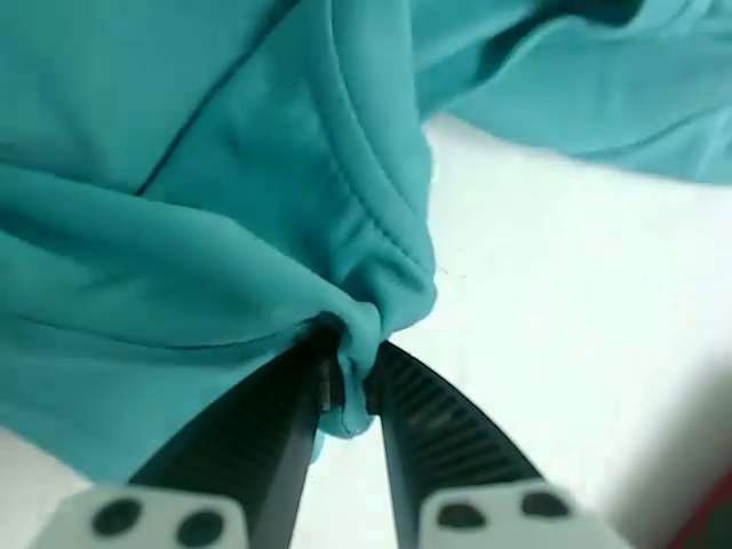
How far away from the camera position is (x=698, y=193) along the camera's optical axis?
0.164 m

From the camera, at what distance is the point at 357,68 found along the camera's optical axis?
126 millimetres

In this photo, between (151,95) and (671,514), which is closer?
(151,95)

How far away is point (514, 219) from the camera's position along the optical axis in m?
0.160

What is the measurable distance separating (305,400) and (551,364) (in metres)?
0.096

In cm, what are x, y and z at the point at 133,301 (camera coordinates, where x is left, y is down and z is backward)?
(6.5, 0.7, -13.8)

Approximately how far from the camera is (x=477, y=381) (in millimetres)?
169

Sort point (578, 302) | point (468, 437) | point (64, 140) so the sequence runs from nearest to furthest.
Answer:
point (468, 437), point (64, 140), point (578, 302)

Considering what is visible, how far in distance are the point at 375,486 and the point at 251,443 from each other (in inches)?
3.66

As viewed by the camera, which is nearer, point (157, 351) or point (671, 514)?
point (157, 351)

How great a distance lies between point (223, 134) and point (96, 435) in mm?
91

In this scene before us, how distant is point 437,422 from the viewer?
100 millimetres

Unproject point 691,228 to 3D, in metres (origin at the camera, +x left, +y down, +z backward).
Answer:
(-0.101, -0.015, -0.166)

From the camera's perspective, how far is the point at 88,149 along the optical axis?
0.436 feet

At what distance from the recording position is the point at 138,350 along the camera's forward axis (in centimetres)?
14.1

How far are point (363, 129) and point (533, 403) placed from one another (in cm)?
10.5

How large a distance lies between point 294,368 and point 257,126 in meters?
0.064

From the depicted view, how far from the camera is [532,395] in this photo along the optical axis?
171 millimetres

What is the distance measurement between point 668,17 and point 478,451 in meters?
0.130

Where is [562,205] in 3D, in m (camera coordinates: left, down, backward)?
(-0.057, -0.022, -0.161)

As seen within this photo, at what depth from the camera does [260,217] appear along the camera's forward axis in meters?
0.139

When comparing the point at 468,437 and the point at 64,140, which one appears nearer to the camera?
the point at 468,437

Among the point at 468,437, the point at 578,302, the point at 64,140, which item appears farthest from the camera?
the point at 578,302
